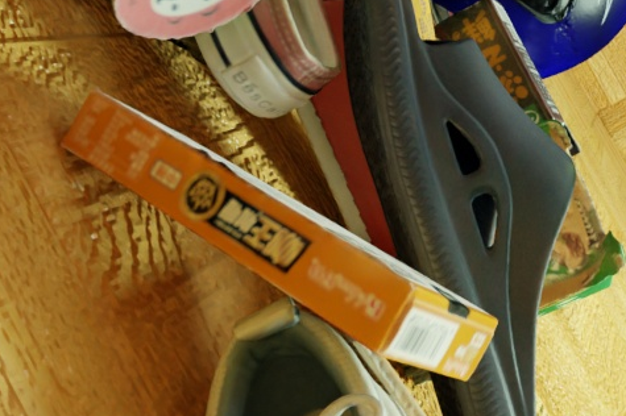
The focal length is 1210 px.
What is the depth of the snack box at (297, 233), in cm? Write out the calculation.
Edges: (75, 121), (479, 362)
Physical size ≈ 16.5 cm
Apparent size = √((479 - 75)² + (362 - 121)²) = 470 px
Distance from the camera = focal length · physical size / apparent size = 1210 · 16.5 / 470 = 42.5 cm
